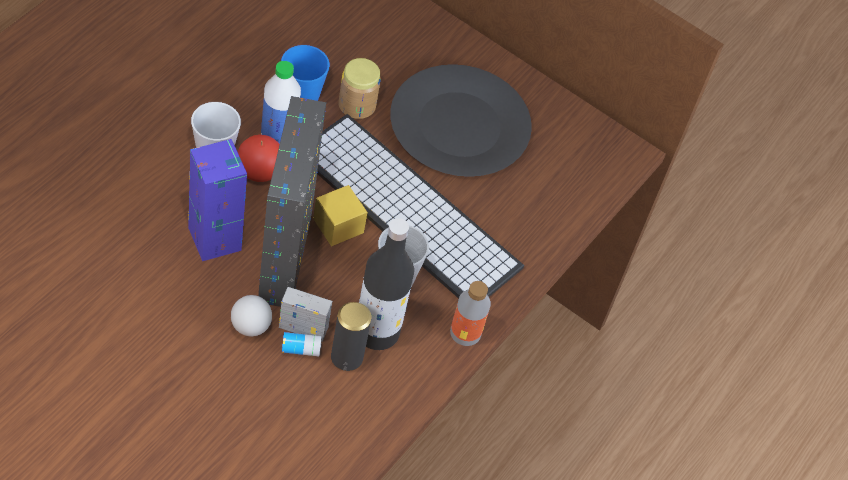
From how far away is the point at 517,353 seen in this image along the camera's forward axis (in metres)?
3.459

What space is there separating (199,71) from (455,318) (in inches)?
27.38

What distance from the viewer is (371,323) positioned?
2.608m

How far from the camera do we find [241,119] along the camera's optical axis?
2.903 meters

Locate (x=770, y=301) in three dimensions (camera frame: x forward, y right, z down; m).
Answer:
(3.624, 0.772, 0.137)

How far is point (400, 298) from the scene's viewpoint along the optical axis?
255.1cm

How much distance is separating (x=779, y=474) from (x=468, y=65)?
109.5 cm

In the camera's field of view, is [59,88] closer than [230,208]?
No

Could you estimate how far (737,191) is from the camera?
3.791m

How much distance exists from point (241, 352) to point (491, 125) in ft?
2.174

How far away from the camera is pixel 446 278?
275.0cm

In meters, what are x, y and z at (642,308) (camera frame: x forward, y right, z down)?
(3.568, 0.479, 0.150)

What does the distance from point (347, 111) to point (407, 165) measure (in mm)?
154

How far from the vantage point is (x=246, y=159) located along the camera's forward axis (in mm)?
2777

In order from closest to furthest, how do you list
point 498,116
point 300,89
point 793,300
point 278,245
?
point 278,245, point 300,89, point 498,116, point 793,300

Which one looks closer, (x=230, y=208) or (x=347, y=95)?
(x=230, y=208)

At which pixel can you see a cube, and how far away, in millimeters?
(340, 215), 2733 millimeters

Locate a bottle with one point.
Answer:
[278, 99]

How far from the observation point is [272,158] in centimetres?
277.9
